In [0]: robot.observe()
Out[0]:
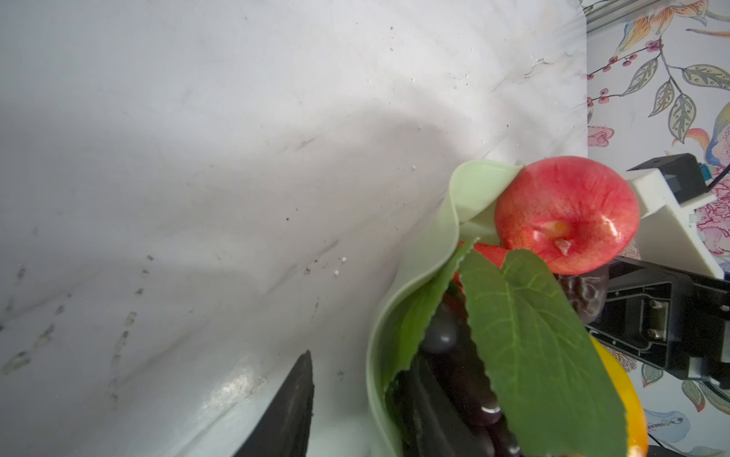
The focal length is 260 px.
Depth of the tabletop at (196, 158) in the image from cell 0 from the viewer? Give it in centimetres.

9.9 cm

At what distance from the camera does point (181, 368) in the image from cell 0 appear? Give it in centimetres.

9.9 cm

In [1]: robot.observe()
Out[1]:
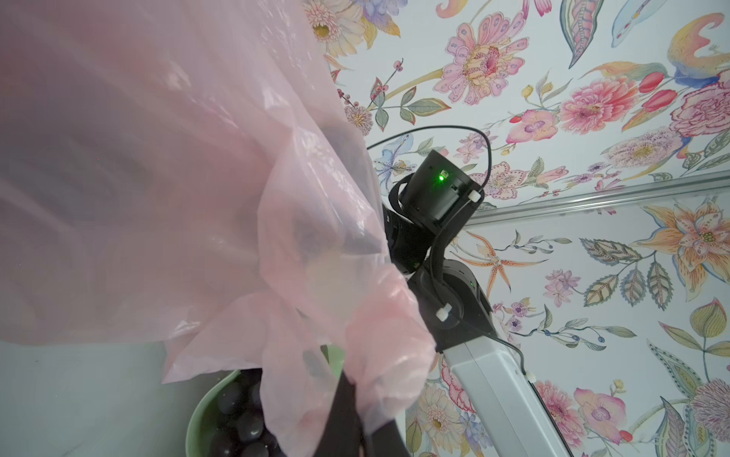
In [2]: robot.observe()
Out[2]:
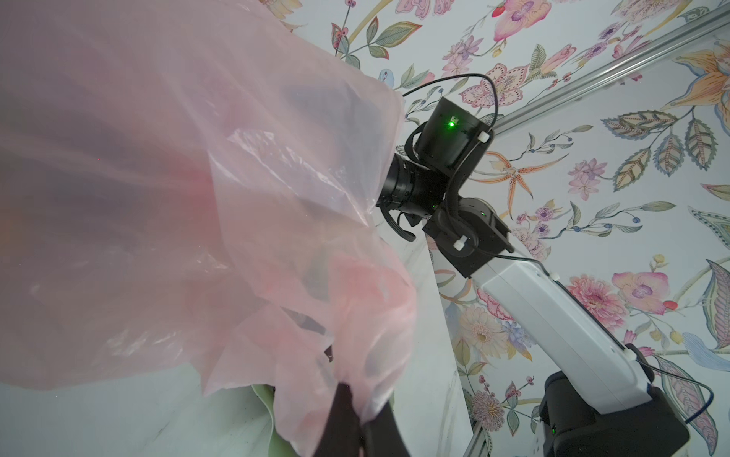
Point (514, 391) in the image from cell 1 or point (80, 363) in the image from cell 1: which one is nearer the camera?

Point (80, 363) in the image from cell 1

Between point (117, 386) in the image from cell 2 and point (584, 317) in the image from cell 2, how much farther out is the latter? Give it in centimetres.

7.3 cm

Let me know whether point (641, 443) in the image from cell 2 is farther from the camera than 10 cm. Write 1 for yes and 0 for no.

1

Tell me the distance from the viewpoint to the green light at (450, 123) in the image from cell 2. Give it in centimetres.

25.5 cm

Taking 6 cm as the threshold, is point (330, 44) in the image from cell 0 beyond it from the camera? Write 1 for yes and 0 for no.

1

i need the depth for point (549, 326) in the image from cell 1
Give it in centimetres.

67.9 cm

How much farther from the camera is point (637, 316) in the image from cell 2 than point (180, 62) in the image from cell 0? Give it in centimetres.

48.7 cm

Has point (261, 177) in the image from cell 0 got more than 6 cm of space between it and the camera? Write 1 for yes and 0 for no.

1

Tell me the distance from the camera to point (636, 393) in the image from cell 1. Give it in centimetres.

57.4 cm

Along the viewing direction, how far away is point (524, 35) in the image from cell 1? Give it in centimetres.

39.8 cm

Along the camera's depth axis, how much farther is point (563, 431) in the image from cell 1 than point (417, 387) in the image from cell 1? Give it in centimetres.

52.2 cm

